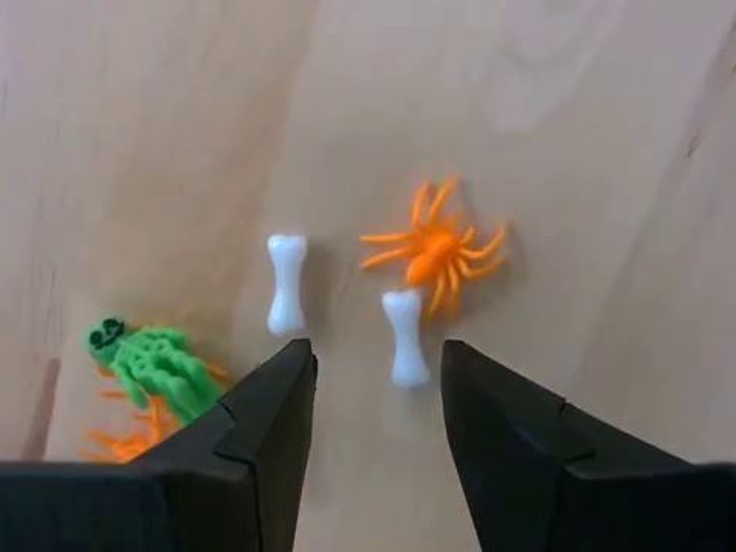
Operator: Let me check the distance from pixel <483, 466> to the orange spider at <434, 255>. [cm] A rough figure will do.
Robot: About 5 centimeters, straight-line.
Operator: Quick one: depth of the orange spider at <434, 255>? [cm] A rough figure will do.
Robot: 12 centimeters from the camera.
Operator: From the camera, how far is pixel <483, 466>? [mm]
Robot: Roughly 83 millimeters from the viewpoint.
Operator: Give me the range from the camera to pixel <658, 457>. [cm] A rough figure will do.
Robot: The camera is 6 centimeters from pixel <658, 457>.
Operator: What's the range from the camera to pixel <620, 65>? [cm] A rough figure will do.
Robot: That's 11 centimeters.
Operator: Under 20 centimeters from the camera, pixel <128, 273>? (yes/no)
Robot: Yes
